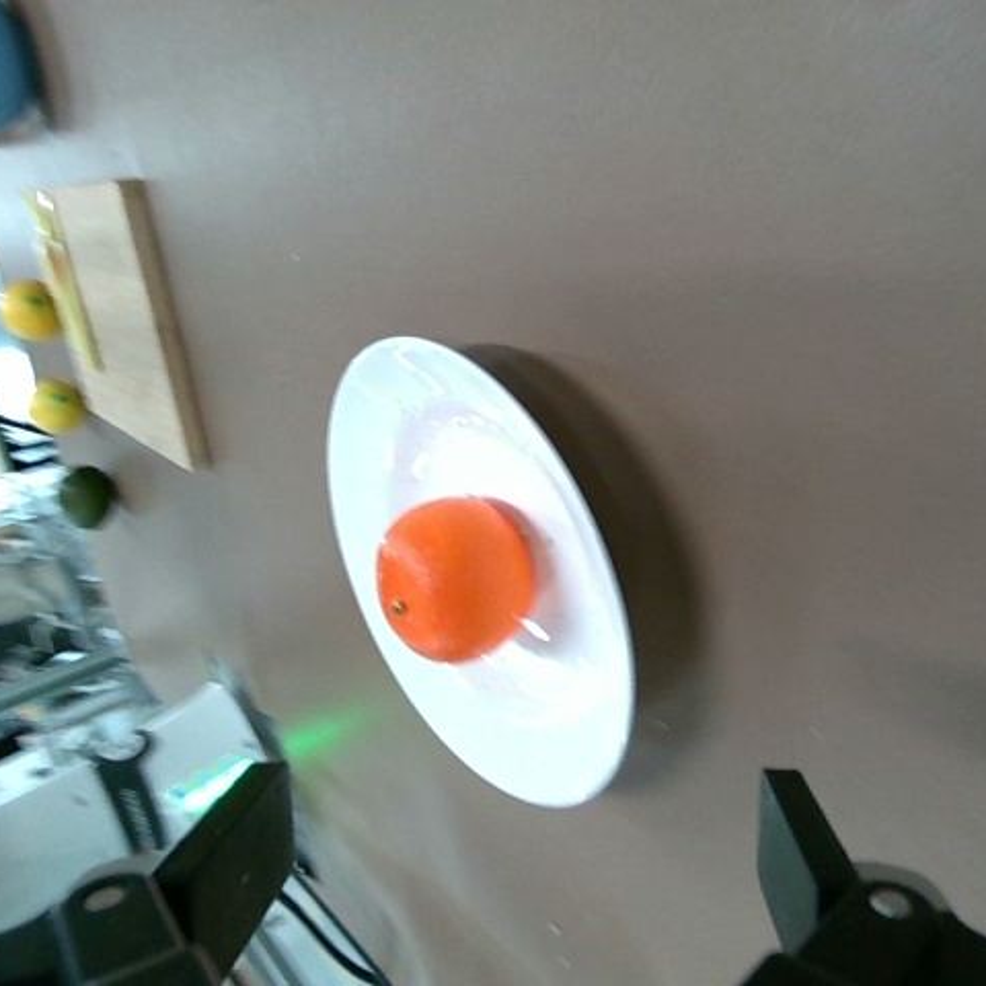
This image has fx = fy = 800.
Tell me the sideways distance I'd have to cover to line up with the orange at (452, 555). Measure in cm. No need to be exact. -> left 4
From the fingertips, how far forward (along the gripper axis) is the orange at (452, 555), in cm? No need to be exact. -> 17
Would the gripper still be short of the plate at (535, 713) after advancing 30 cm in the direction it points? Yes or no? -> no
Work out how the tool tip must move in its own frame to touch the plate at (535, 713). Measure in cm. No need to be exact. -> left 1, down 7, forward 21
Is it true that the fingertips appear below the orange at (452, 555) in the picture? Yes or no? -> yes
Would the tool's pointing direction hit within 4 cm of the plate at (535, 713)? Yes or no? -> no
